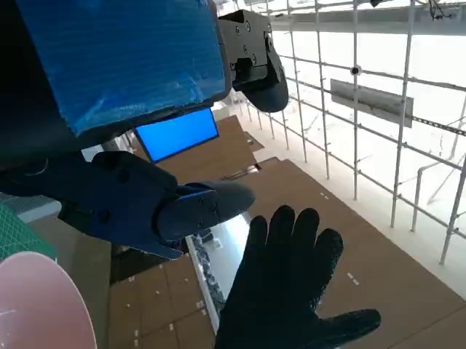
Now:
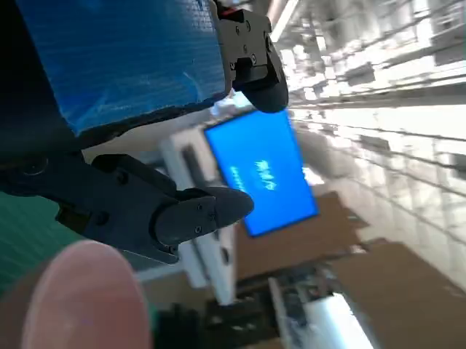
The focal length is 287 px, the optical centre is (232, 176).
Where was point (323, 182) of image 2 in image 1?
[224, 107]
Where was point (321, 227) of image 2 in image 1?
[222, 151]
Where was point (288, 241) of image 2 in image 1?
[192, 167]
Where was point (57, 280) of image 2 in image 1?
out of view
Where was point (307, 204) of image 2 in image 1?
[209, 127]
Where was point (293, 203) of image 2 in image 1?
[195, 127]
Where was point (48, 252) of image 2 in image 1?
out of view
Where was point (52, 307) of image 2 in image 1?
out of view
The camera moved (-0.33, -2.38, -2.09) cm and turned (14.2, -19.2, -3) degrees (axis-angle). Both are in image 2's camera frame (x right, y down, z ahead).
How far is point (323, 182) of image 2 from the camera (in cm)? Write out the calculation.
Match in image 1: (224, 107)
Lens distortion: small
Corrected for the turn = (224, 107) rotated by (-14.2, 19.2, 3) degrees = (324, 181)
Shift in x = 324 - 323 = 1 px, too small to triangulate
Depth ≈ 544.3 cm
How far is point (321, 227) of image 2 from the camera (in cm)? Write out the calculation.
Match in image 1: (222, 151)
Lens distortion: small
Corrected for the turn = (222, 151) rotated by (-14.2, 19.2, 3) degrees = (321, 226)
Shift in y = 226 - 227 = -1 px, too small to triangulate
Depth ≈ 400.8 cm
